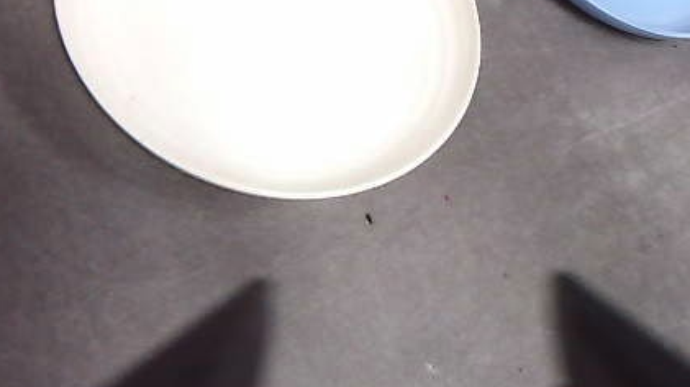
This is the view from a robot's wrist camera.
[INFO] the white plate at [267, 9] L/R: left
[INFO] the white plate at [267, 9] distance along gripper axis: 26cm
